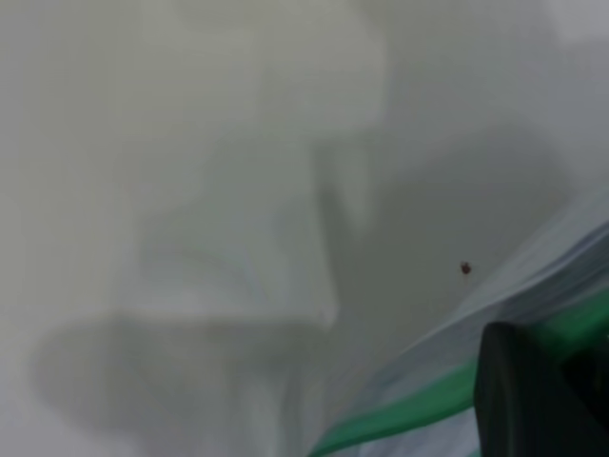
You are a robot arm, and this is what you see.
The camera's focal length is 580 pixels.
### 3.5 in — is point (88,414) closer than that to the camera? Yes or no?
No.

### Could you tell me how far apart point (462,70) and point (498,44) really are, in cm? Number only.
2.2

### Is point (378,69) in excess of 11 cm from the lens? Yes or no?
Yes.

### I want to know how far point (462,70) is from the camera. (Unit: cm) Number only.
24.4

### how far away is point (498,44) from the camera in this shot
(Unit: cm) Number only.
25.0

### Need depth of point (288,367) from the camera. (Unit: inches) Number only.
8.0

